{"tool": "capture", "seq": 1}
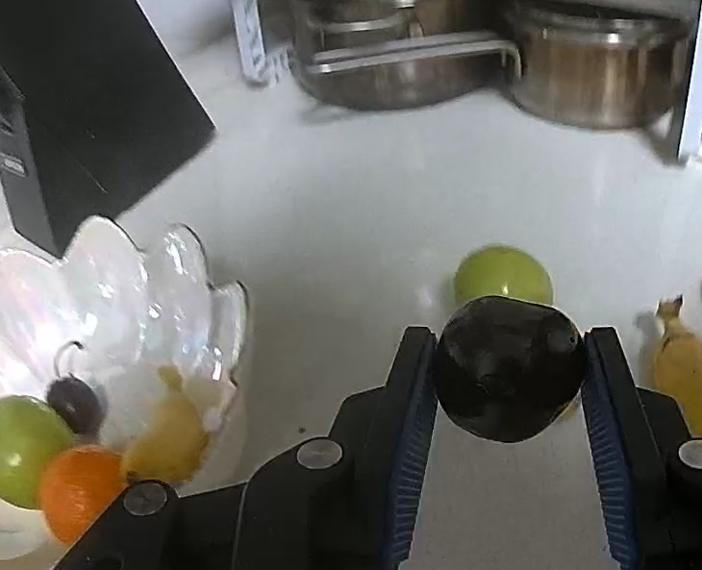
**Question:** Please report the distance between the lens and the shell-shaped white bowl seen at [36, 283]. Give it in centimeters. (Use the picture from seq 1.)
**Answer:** 29.6 cm

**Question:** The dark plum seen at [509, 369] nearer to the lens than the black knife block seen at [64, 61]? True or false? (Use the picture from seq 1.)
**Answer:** True

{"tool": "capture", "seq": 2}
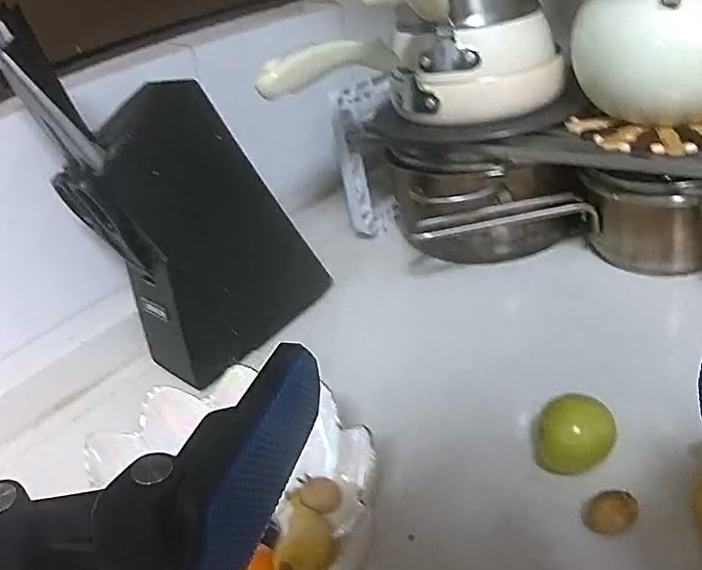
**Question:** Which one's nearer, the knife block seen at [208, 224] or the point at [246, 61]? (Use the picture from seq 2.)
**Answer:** The knife block seen at [208, 224]

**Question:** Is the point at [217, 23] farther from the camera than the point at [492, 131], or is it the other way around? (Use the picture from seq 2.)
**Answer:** The point at [217, 23]

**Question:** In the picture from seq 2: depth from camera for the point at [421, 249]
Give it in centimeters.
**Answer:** 59.4 cm

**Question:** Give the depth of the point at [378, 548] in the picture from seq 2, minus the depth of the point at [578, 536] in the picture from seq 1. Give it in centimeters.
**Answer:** 11.5 cm

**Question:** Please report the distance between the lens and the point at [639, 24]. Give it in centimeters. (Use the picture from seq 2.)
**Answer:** 36.8 cm

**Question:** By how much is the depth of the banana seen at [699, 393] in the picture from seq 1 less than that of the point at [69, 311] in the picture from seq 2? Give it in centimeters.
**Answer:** 29.3 cm

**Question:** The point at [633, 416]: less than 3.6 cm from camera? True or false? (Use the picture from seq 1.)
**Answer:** False

